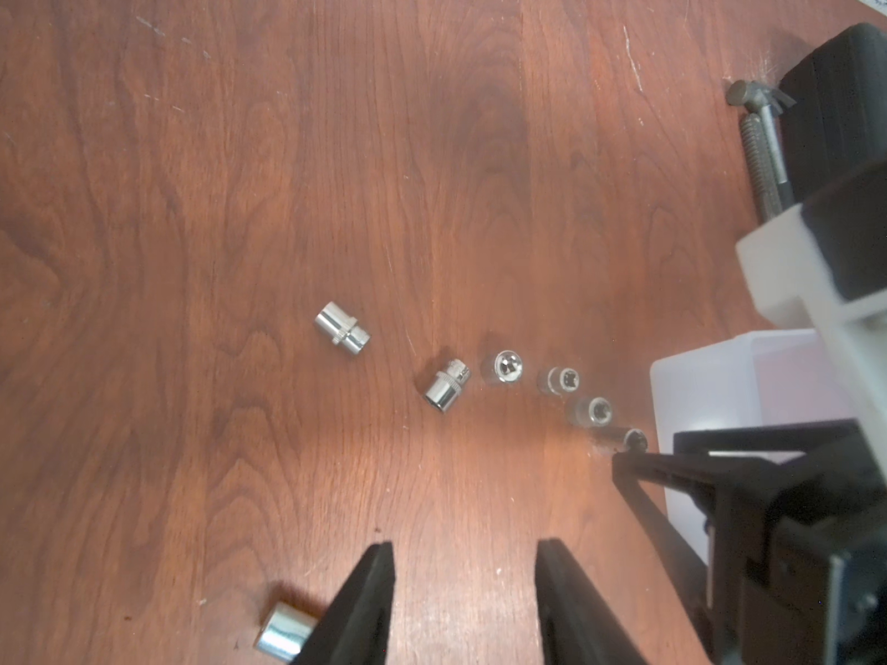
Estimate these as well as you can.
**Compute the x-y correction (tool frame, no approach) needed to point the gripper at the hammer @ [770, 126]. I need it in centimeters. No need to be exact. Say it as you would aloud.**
right by twenty-six centimetres; up by ten centimetres

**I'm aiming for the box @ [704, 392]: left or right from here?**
right

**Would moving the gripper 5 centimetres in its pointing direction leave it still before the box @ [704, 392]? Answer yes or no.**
yes

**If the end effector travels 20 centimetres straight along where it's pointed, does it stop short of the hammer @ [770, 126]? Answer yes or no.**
yes

